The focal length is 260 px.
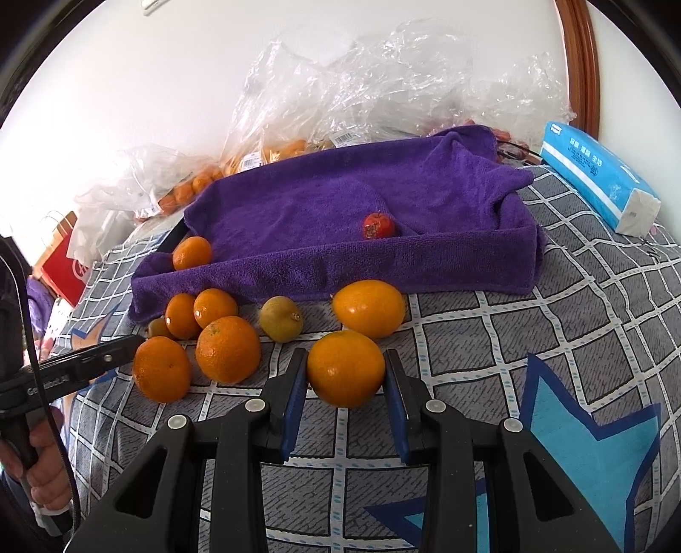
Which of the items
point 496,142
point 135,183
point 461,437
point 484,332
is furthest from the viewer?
point 135,183

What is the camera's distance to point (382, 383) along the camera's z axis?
0.10 meters

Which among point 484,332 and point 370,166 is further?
point 370,166

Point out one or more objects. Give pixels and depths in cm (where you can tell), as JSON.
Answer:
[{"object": "orange", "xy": [346, 367], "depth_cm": 9.7}, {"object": "purple towel", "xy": [362, 221]}]

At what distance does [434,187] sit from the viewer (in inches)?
9.32

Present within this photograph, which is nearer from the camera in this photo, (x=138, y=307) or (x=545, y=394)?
(x=545, y=394)

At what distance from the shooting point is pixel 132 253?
31.8 centimetres

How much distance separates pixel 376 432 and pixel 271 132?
1.342 feet

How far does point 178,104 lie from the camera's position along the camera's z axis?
35.6cm

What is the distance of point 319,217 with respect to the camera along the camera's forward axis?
237mm

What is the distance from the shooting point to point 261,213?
27.4 centimetres

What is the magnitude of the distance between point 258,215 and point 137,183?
0.779ft

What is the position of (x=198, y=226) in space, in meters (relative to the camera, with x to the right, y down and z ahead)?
(-0.172, -0.074, 0.266)

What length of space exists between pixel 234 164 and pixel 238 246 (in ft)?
0.81

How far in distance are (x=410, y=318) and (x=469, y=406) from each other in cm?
6.1

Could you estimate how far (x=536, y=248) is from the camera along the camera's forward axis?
0.13m

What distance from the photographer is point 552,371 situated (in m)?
0.10

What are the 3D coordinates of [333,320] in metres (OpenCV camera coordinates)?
(-0.008, 0.019, 0.161)
